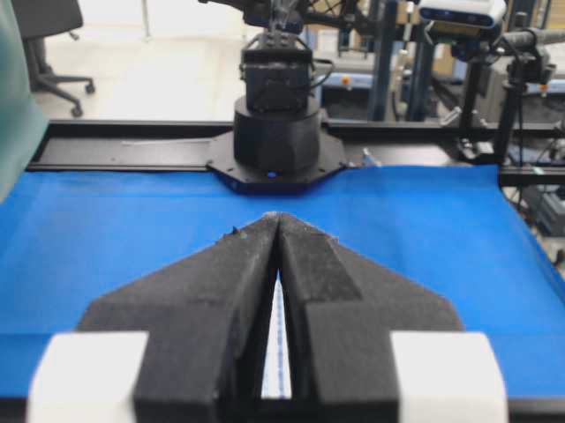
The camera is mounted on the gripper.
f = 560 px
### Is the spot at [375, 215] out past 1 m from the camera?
no

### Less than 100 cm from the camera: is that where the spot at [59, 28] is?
no

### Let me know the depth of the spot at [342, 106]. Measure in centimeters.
The depth is 218 cm.

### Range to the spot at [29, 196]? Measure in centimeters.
Depth: 75 cm.

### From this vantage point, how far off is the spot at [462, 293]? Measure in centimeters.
Depth: 11 cm.

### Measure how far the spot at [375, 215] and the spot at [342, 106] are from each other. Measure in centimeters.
They're about 152 cm apart.

